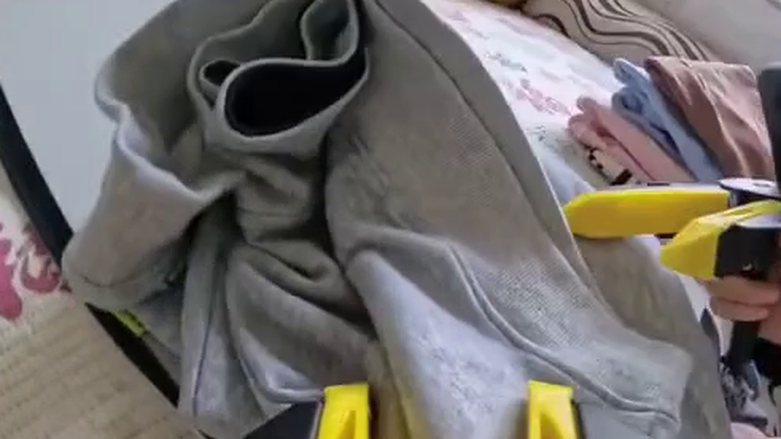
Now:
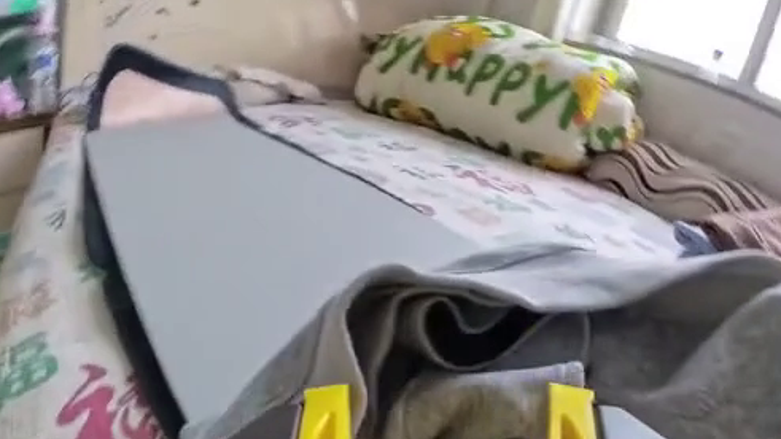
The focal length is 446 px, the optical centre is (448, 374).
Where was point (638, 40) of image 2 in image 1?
out of view
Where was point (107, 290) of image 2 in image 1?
out of view
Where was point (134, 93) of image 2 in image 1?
out of view
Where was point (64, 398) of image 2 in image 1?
out of view
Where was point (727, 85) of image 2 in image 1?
out of view
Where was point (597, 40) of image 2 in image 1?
out of view
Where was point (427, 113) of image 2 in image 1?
out of view
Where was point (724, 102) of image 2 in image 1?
out of view
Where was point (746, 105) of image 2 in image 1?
out of view
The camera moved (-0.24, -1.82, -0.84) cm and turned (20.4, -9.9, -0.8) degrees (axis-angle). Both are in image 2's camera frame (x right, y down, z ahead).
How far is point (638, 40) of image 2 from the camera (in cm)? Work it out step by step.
Same point in image 1: out of view, so can't triangulate
Depth ≈ 166.2 cm
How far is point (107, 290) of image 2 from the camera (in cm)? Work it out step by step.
Same point in image 1: out of view, so can't triangulate
Depth ≈ 37.0 cm
